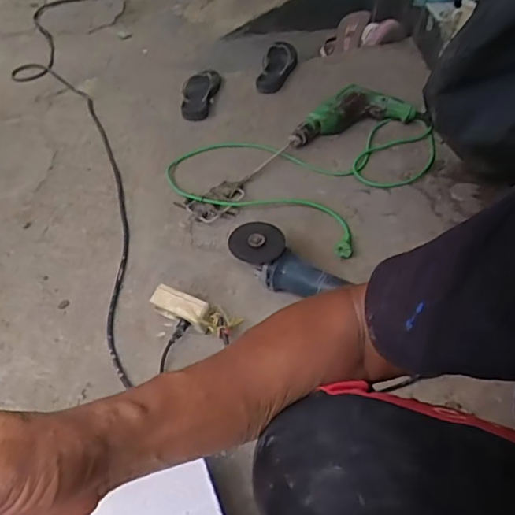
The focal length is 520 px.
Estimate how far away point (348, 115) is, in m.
1.22
